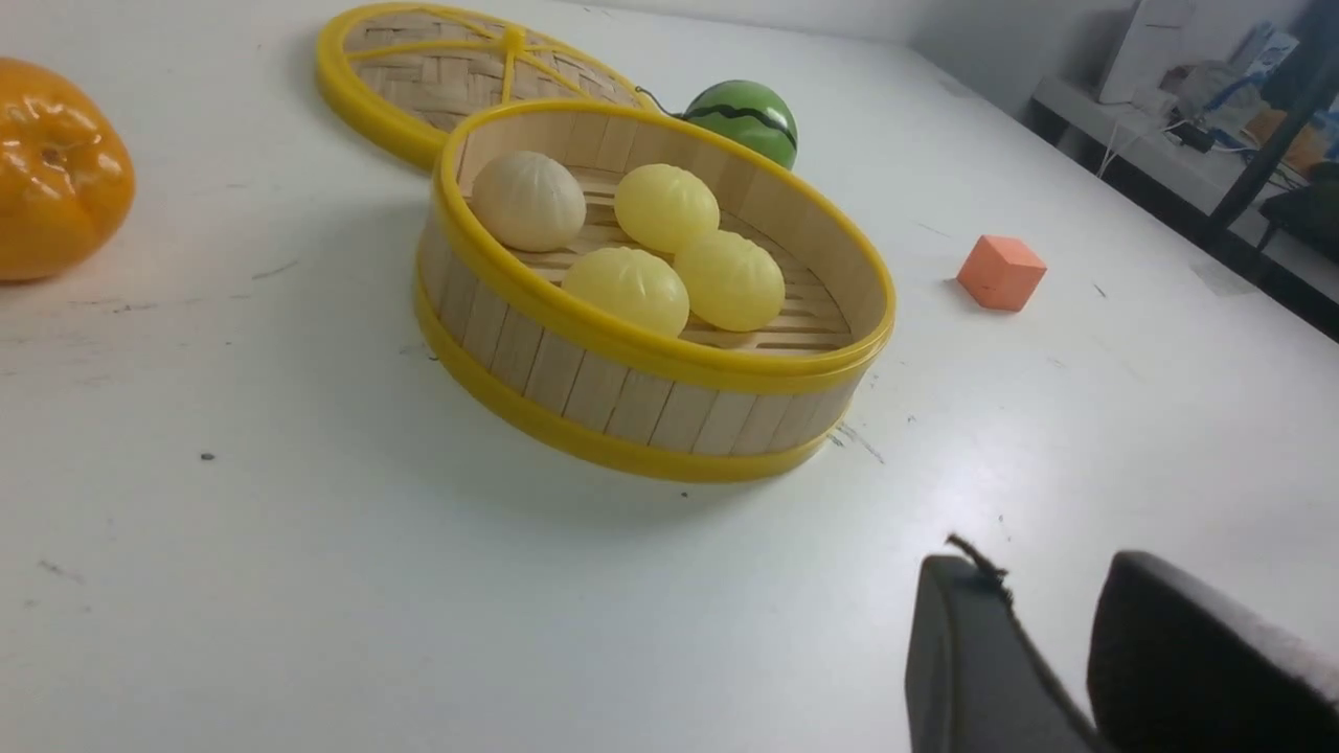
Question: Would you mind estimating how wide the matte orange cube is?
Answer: 4.7 centimetres

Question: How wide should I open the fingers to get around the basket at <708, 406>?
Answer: 19.5 centimetres

